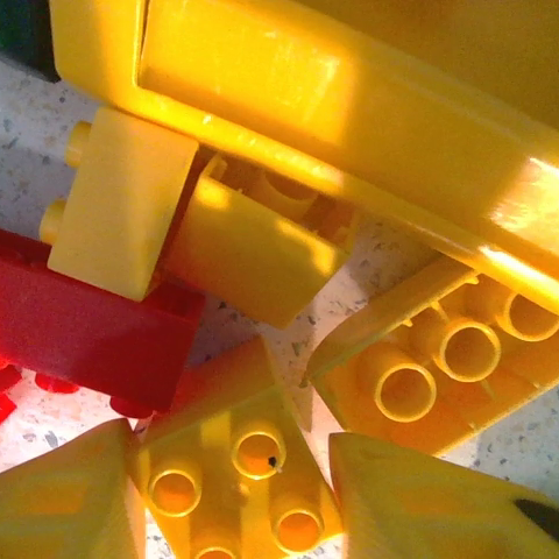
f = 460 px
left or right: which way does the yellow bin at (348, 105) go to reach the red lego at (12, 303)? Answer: left
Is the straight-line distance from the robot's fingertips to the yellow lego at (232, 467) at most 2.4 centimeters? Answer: yes
